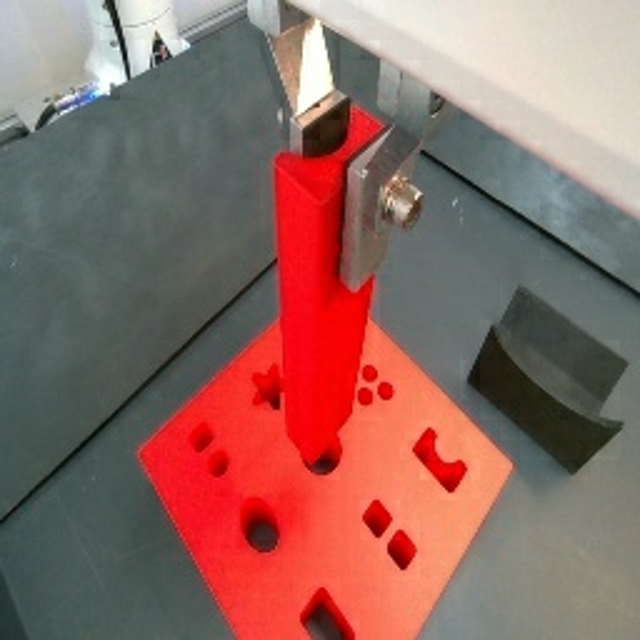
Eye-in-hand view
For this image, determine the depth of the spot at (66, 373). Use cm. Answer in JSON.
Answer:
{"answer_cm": 36.1}
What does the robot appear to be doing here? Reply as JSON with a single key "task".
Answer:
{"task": "inserting a held peg into a hole in a board"}
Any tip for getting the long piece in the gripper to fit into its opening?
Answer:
Keep it upright and match its shape to the hole.
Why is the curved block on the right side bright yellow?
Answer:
It isn't yellow; the curved block on the right is dark grey or black.
